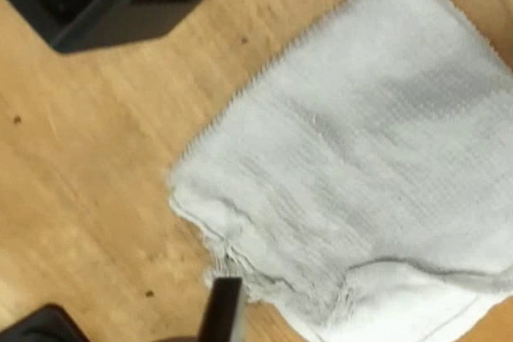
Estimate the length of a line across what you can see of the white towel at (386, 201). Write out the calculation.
Real size ≈ 21.3 cm
Edge pixels: (266, 67), (486, 311)
Size in pixels = √((486 - 266)² + (311 - 67)²) = 329 px
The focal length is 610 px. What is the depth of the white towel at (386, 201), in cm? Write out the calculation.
Depth = focal length × real size / size in pixels = 610 × 21.3 / 329 = 39.5 cm
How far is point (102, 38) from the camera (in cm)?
28.4
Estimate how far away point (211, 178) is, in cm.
39.4
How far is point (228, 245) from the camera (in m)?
0.412
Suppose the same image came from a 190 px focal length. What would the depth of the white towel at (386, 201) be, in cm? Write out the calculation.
Depth = focal length × real size / size in pixels = 190 × 21.3 / 329 = 12.3 cm
